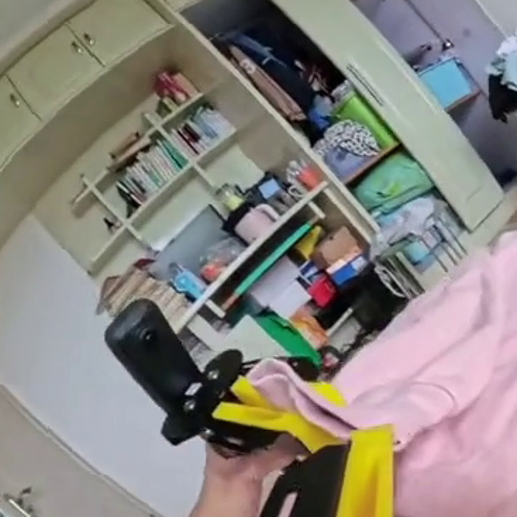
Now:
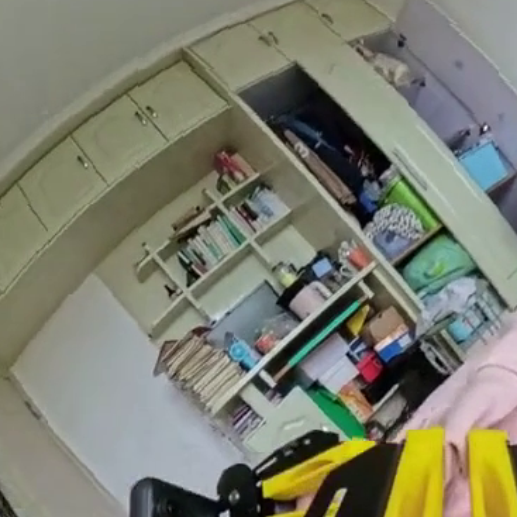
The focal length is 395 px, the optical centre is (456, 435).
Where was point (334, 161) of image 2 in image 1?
[283, 76]
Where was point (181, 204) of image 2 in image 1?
[119, 131]
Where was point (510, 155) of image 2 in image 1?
[474, 72]
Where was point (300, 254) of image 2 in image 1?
[246, 175]
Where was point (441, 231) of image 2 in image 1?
[397, 149]
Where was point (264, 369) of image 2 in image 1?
[210, 299]
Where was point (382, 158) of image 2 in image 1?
[335, 73]
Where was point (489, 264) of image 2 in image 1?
[448, 184]
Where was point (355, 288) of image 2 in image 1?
[305, 209]
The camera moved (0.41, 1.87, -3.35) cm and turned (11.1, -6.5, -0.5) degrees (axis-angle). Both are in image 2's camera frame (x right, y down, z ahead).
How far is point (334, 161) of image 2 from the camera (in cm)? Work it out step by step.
In image 1: (283, 76)
Lens distortion: too large to triangulate
Estimated depth: about 193.8 cm
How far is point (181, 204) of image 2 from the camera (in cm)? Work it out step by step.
In image 1: (119, 131)
Lens distortion: too large to triangulate
Estimated depth: about 204.8 cm
